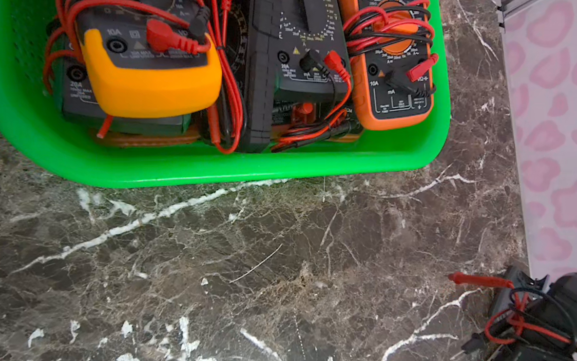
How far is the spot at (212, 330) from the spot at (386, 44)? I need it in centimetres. About 28.8 centimeters, straight-line.
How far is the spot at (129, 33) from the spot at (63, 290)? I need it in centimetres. About 19.4 centimeters, straight-line.
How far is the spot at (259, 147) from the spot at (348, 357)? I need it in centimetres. About 25.8 centimeters, straight-line.
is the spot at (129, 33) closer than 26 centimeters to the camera yes
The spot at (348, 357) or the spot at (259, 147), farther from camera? The spot at (348, 357) is deeper.
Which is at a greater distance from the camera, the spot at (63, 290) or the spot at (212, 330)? Farther: the spot at (212, 330)
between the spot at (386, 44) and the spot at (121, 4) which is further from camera That's the spot at (386, 44).
